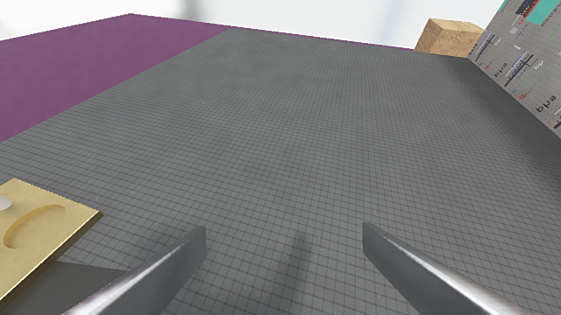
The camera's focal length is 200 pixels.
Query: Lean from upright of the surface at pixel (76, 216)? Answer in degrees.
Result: Roughly 90°.
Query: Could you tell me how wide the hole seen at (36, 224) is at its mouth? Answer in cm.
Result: Roughly 4 cm.
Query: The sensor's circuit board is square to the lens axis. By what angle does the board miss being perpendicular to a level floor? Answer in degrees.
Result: Roughly 45°.
